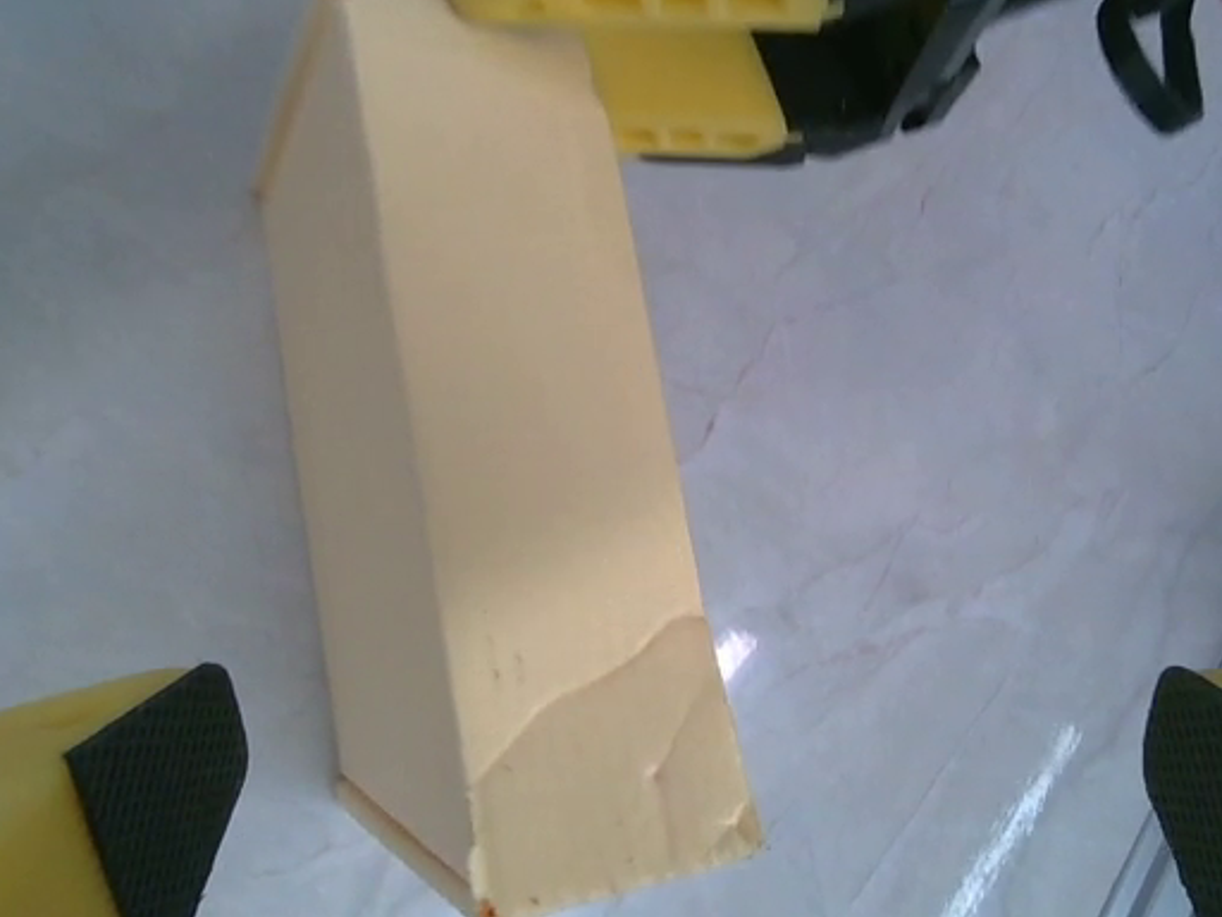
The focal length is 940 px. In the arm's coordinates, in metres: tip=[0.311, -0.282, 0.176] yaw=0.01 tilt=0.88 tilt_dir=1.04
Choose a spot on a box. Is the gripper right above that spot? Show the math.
Box: at (533, 715)
Spot straight below the gripper: (500, 692)
Error right in the picture ≈ 0.005 m
Error up in the picture ≈ -0.003 m
Picture right, in the arm's axes = (cos(yaw), sin(yaw)) = (cos(0.01), sin(0.01)) = (1.000, 0.010)
Picture up, in the arm's axes = (-sin(yaw), cos(yaw)) = (-0.010, 1.000)
Move = error right × picture right + error up × picture up = 0.005 × (1.000, 0.010) + (-0.003) × (-0.010, 1.000) = (0.005, -0.003) m
New position = tip + move = (0.311, -0.282) + (0.005, -0.003) = (0.316, -0.285) m
Distance to move = √(0.005² + (-0.003)²) = 0.006 m
Lined up (within 0.02 m)? 0.006 < 0.02, so yes
